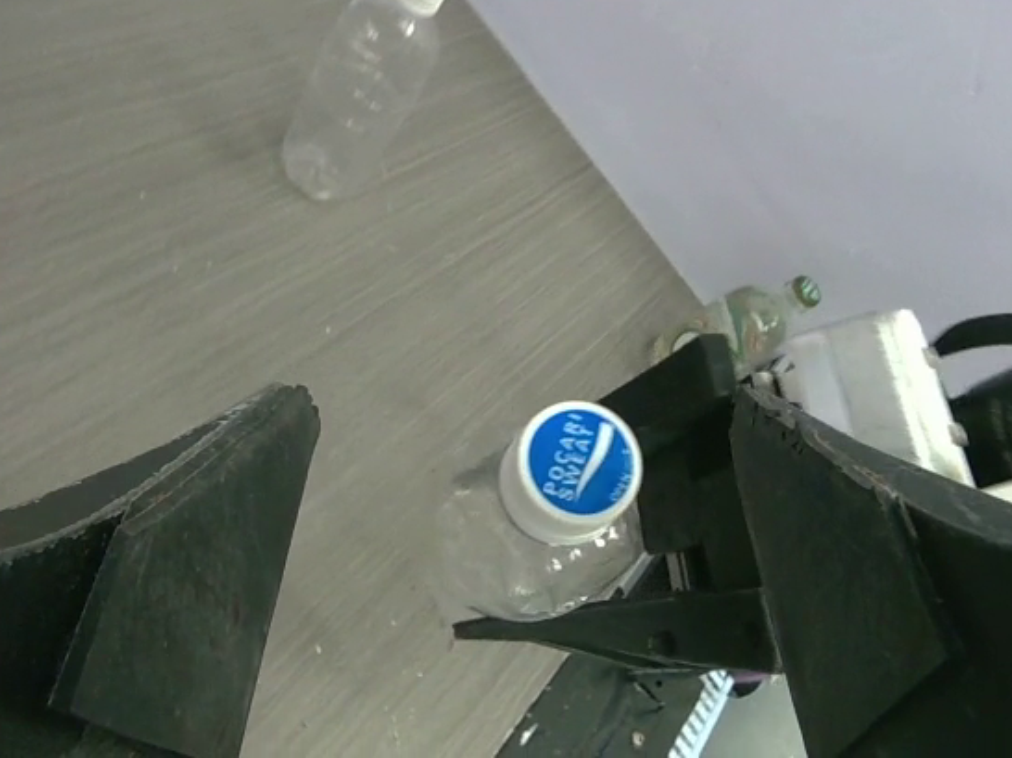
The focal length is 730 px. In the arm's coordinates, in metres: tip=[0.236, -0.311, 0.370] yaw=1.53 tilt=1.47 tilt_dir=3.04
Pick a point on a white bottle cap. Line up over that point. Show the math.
White bottle cap: pixel (569, 471)
Going straight down, the gripper lands at: (194, 646)
Offset right in the image ≈ 0.020 m
Offset up in the image ≈ -0.006 m, after correcting for the viewing angle (in raw pixels, the point is above the landing spot)
Image right, in the arm's axes = (cos(yaw), sin(yaw)) = (cos(1.53), sin(1.53)) = (0.041, 0.999)
Image up, in the arm's axes = (-sin(yaw), cos(yaw)) = (-0.999, 0.041)
Move = offset right × image right + offset up × image up = 0.020 × (0.041, 0.999) + (-0.006) × (-0.999, 0.041) = (0.007, 0.020) m
Target = tip + move = (0.236, -0.311) + (0.007, 0.020) = (0.243, -0.291) m
Distance to move = √(0.007² + 0.020²) = 0.021 m
Lined up before moving (within 0.02 m)? 0.021 ≥ 0.02, so no
